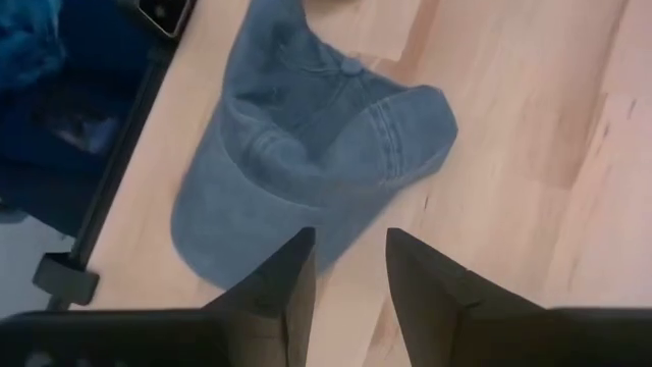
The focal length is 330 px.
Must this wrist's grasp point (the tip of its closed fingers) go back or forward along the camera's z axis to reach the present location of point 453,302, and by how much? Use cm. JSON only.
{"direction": "back", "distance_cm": 4.6}

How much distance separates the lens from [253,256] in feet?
0.693

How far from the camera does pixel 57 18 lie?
59.0 cm

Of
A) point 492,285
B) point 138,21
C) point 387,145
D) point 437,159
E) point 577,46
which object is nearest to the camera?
point 492,285

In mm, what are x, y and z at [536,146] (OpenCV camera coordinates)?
(149, -27, 230)

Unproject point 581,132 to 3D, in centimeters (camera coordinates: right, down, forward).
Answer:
(17.8, -3.7, 22.6)

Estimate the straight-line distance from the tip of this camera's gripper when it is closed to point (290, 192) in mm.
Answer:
91

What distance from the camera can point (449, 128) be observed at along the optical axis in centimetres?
20.0

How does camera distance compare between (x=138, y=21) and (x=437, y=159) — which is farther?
(x=138, y=21)

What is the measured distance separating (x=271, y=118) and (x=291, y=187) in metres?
0.048

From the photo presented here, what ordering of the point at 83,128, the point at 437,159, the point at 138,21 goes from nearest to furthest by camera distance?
the point at 437,159
the point at 138,21
the point at 83,128

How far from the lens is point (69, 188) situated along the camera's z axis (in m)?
0.579

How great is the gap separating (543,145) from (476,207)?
0.064m

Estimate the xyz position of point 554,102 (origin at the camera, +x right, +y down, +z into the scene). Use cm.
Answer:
(16.4, -5.9, 23.2)

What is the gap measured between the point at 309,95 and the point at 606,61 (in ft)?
0.696

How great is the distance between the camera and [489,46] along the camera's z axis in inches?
9.72

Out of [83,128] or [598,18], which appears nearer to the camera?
[598,18]

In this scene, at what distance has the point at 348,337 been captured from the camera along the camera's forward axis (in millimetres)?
233

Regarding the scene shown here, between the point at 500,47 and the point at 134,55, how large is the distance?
1.962 ft

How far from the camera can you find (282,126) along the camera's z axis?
0.739 ft

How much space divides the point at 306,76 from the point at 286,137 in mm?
83

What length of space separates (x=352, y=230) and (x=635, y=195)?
186 mm

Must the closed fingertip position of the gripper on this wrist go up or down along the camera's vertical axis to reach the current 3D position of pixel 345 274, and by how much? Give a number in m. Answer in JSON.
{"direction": "down", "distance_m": 0.046}

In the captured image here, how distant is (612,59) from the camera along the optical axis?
0.229 metres

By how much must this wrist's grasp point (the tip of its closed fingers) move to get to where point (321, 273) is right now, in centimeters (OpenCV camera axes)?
(-1.2, 4.6, 13.3)

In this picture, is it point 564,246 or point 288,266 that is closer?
point 288,266

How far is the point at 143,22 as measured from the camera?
264 millimetres
